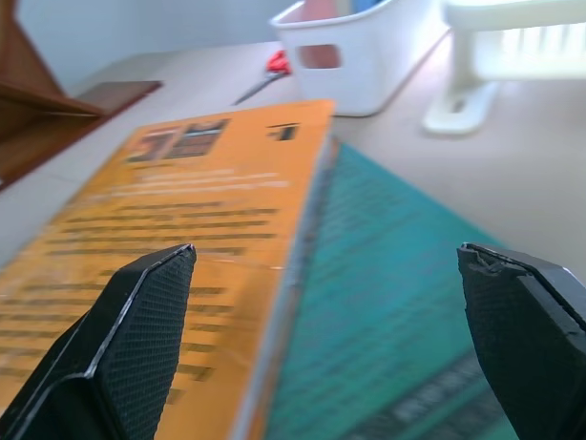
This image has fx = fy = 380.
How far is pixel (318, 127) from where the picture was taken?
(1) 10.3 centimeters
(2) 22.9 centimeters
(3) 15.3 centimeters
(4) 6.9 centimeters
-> (2) 22.9 centimeters
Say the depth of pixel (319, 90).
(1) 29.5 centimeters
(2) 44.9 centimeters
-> (1) 29.5 centimeters
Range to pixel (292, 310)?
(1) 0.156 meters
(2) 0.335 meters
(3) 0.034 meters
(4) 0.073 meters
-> (1) 0.156 meters
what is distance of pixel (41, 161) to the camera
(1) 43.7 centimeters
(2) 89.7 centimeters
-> (1) 43.7 centimeters
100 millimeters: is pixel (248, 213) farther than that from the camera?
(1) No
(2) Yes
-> (2) Yes
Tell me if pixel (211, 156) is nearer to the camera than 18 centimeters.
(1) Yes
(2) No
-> (2) No
